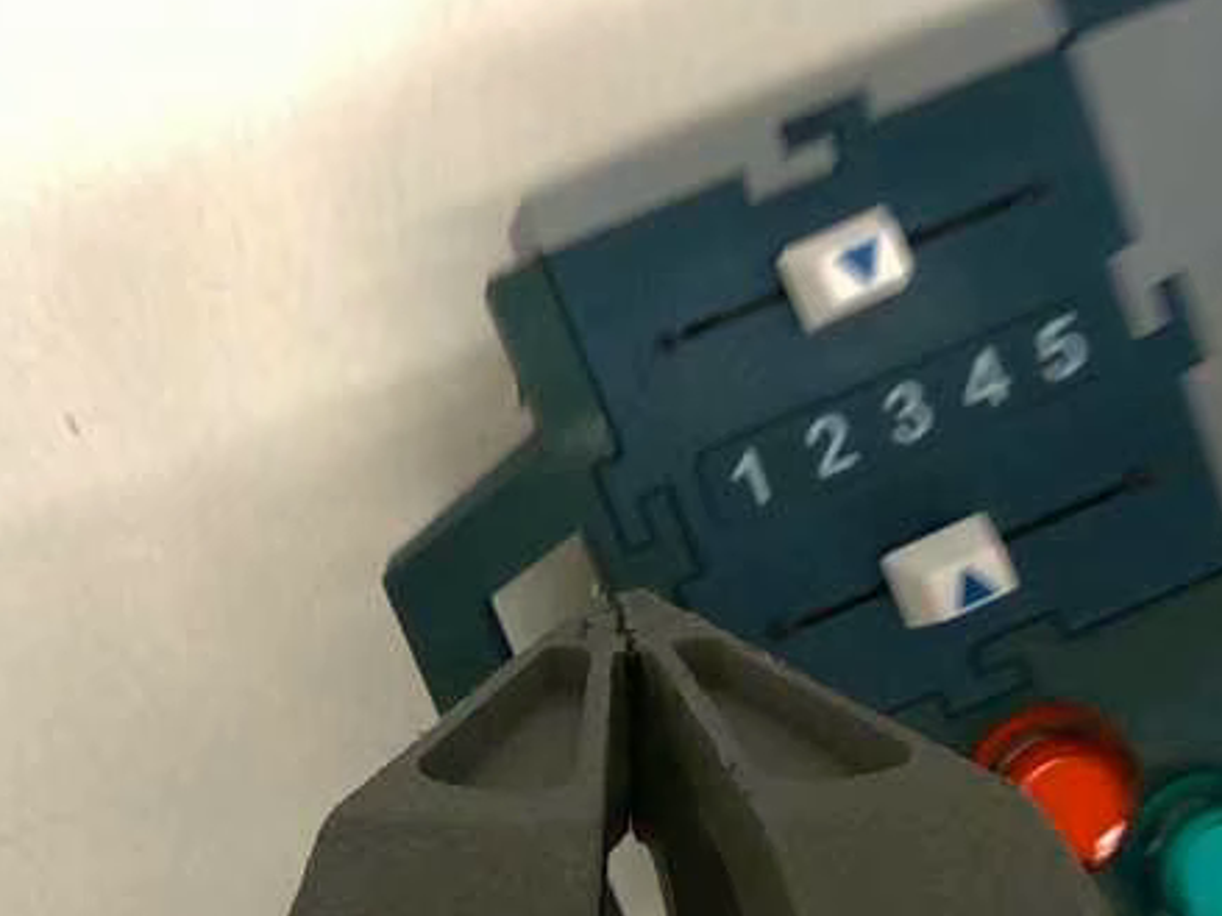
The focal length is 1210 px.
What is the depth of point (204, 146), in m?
0.288
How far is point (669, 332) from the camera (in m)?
0.210
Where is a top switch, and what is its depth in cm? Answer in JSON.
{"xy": [842, 263], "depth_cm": 19.6}
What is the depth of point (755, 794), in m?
0.087
